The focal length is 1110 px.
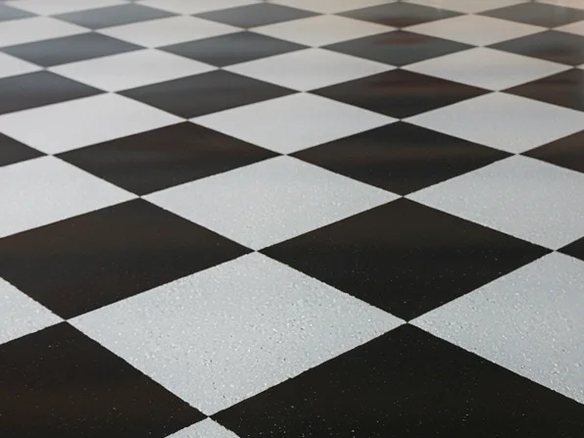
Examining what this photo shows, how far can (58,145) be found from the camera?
281 centimetres

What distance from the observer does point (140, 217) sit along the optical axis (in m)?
2.31

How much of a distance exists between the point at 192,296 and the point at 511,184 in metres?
0.81

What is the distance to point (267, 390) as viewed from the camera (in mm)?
1625

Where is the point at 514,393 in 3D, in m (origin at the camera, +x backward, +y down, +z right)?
(-1.58, 0.25, 0.32)

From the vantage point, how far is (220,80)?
132 inches

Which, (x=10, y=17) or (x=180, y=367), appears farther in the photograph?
(x=10, y=17)

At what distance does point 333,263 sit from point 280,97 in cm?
119

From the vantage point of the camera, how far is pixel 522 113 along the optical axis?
288 centimetres

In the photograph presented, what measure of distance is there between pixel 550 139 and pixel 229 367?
1.28m

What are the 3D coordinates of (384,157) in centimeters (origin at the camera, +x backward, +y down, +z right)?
(-260, -15, 22)

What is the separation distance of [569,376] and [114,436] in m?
0.65

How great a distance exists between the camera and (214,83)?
332cm

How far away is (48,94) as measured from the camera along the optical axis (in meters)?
3.28

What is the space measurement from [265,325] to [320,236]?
1.25 ft

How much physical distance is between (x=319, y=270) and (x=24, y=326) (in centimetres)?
51

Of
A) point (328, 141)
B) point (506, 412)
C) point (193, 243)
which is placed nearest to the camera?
point (506, 412)

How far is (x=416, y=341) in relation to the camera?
5.71 ft

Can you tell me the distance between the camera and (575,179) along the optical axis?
2392 mm

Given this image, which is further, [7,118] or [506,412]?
[7,118]

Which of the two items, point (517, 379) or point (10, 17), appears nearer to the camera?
point (517, 379)

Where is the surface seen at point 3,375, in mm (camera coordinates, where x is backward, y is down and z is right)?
(-1717, 234, -430)

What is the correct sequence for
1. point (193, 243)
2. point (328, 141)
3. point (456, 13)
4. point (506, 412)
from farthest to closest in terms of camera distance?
point (456, 13), point (328, 141), point (193, 243), point (506, 412)
